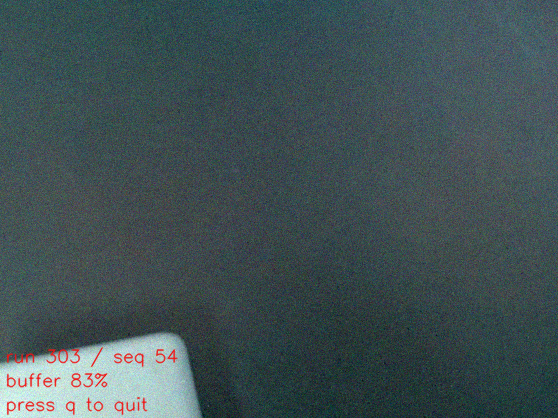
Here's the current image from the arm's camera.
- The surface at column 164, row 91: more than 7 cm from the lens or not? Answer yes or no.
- Yes.
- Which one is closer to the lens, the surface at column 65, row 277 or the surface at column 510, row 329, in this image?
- The surface at column 65, row 277.
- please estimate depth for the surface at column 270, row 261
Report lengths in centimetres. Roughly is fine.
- Approx. 14 cm.
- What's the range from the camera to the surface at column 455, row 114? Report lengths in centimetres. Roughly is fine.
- Approx. 17 cm.
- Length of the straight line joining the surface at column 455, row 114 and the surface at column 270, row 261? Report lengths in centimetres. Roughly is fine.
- Approx. 7 cm.
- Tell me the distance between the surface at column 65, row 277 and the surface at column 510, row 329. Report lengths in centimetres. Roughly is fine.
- Approx. 11 cm.
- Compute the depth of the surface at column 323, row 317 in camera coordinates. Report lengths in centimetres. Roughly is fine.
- Approx. 14 cm.
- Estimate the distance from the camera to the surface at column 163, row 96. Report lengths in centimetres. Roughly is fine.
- Approx. 15 cm.
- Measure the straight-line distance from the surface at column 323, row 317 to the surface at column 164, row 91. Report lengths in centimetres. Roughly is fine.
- Approx. 7 cm.
